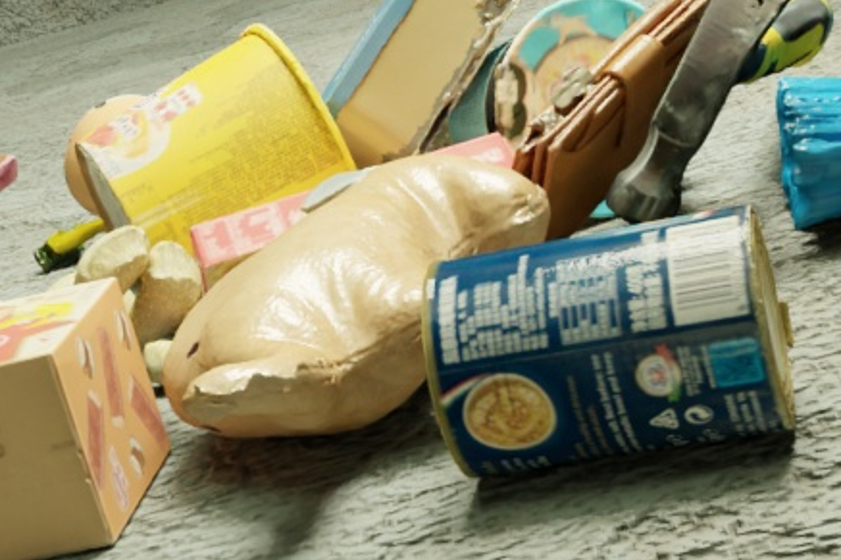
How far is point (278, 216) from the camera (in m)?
0.811
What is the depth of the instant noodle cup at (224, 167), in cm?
88.9
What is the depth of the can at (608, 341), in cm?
58.5
